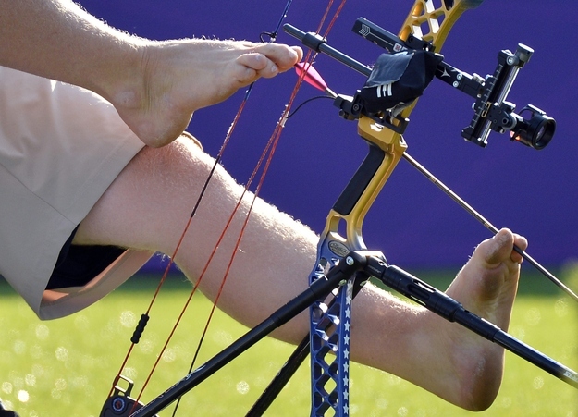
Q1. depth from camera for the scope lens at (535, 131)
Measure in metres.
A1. The scope lens at (535, 131) sits about 1.828 m away.

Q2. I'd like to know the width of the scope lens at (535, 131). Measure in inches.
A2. It's about 1.6 in across.

